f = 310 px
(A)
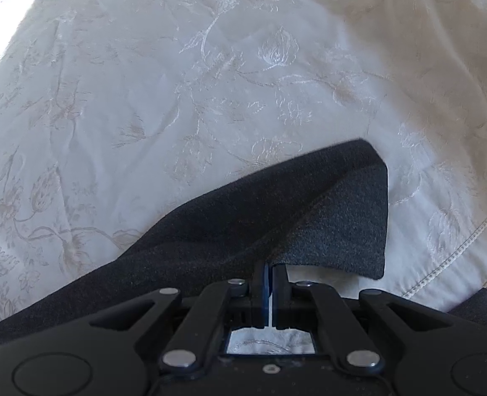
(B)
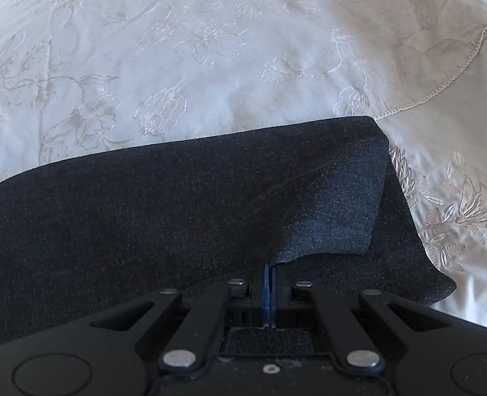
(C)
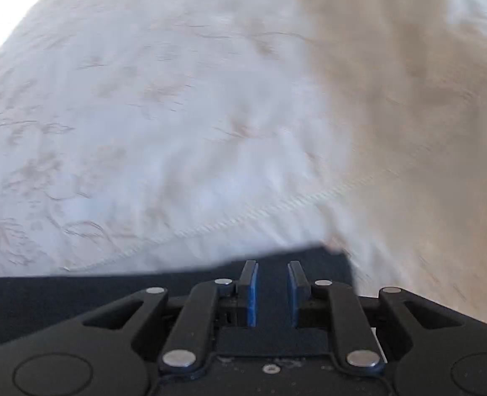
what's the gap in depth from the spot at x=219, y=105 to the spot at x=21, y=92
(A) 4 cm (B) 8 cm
(B)
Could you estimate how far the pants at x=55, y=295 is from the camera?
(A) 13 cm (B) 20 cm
(B)
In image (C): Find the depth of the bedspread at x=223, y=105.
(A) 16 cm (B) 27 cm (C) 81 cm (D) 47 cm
(B)
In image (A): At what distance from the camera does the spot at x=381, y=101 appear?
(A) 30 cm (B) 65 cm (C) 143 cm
(A)
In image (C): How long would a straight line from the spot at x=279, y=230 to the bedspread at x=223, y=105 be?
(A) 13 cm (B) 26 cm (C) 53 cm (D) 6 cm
(A)
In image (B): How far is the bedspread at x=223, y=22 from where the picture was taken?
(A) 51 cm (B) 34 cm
(B)
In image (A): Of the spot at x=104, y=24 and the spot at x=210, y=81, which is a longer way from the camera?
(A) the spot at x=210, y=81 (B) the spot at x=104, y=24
(B)
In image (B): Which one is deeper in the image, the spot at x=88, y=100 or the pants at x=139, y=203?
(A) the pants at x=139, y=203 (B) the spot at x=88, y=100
(B)
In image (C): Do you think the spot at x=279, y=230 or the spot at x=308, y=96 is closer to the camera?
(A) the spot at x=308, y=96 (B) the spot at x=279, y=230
(B)
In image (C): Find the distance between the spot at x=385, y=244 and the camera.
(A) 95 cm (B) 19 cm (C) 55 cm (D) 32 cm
(B)
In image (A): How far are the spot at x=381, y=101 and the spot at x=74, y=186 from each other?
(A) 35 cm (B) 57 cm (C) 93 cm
(A)
